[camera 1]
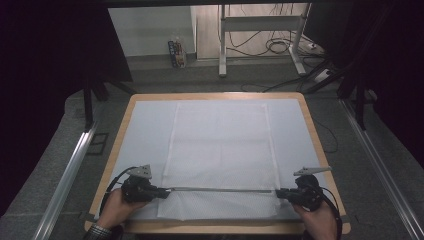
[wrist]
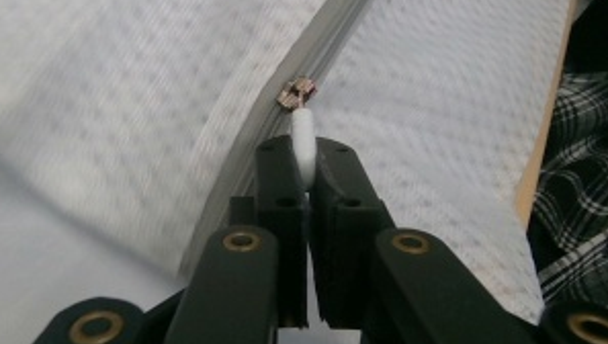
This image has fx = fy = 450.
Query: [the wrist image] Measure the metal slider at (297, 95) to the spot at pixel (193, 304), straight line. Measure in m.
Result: 0.078
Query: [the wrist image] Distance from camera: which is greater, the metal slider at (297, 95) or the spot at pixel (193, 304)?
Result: metal slider at (297, 95)
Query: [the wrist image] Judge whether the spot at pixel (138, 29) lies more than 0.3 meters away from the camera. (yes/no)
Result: No
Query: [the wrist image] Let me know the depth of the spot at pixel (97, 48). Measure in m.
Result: 0.130
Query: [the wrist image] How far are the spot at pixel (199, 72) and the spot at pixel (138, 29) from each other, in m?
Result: 0.028
